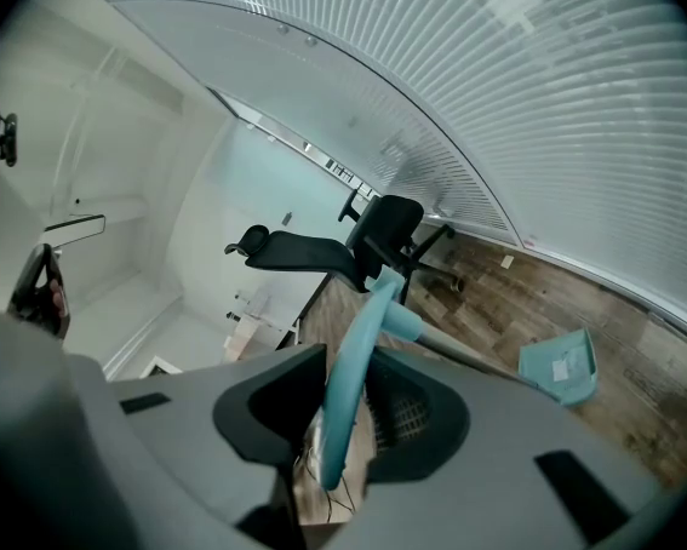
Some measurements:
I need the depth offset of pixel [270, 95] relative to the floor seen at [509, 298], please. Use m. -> 0.14
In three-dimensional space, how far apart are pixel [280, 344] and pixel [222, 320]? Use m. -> 1.11
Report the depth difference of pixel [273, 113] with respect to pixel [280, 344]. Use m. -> -2.19
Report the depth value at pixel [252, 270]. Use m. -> 2.57
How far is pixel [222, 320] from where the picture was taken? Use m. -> 2.84
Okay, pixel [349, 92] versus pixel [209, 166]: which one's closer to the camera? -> pixel [349, 92]
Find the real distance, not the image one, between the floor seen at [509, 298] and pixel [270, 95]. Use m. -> 1.63
